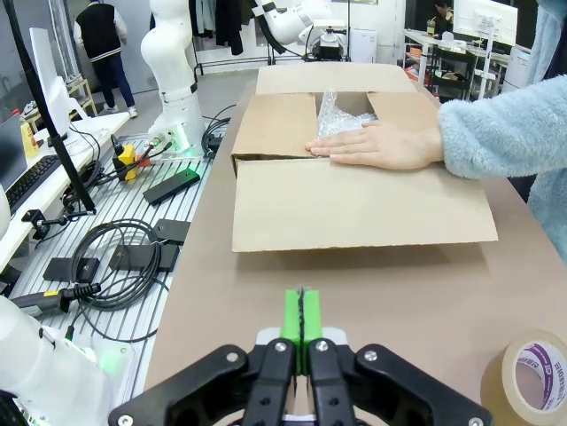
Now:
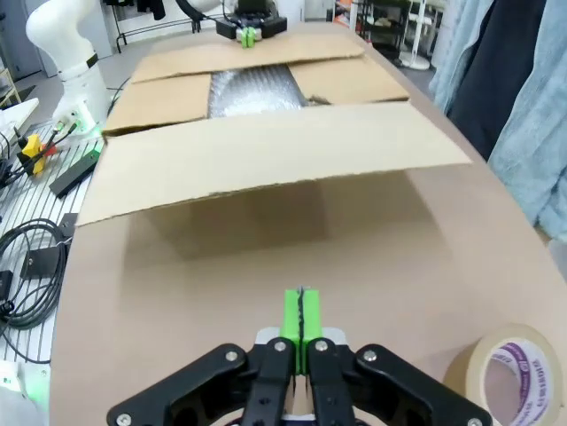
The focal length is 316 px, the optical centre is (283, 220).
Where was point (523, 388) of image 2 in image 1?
[546, 389]
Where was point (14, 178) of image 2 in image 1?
[105, 181]
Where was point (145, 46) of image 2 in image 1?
[223, 79]
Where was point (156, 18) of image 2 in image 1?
[233, 53]
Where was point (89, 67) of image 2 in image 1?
[192, 92]
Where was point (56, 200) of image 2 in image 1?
[149, 206]
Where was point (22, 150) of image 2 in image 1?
[118, 156]
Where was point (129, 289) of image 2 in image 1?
[240, 280]
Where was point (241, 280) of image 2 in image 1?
[334, 282]
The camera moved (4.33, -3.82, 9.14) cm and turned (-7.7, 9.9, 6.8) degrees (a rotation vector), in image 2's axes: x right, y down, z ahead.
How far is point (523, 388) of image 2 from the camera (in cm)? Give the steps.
In image 1: (546, 389)
Lens distortion: too large to triangulate
Depth by eye ≈ 20.7 cm
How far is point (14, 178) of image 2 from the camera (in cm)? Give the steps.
In image 1: (105, 181)
Lens distortion: too large to triangulate
Depth by eye ≈ 59.5 cm
